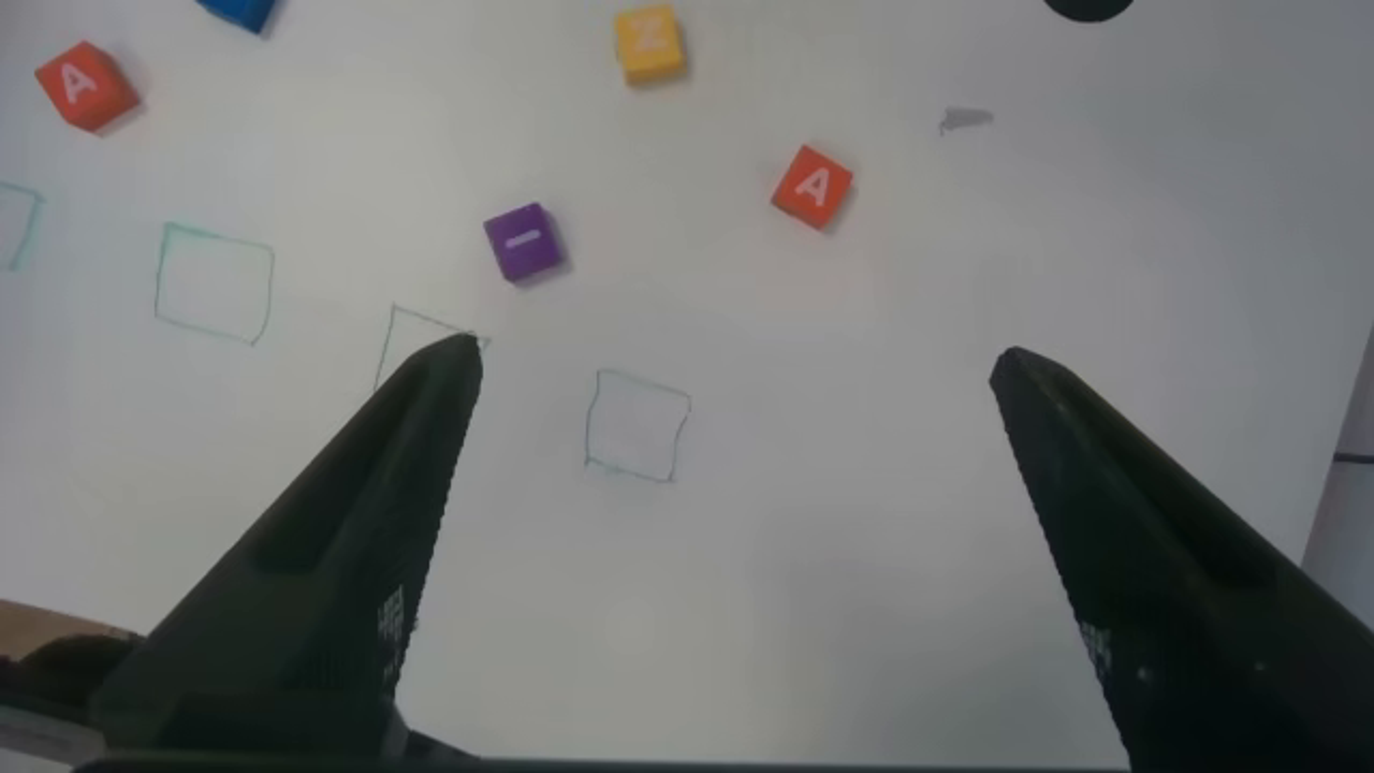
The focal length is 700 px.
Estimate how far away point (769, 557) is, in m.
0.364
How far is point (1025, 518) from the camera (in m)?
0.367
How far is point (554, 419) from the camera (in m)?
0.361
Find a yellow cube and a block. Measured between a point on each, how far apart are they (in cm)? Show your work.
Yellow cube: pixel (655, 56), depth ≈ 34.3 cm
Block: pixel (82, 82), depth ≈ 33.7 cm
Gap in the image plane ≈ 28.0 cm
Depth gap = 34.3 - 33.7 = 0.6 cm
Total distance = sqrt(gap in the image plane^2 + depth gap^2) = sqrt(28.0^2 + 0.6^2) = 28.0 cm
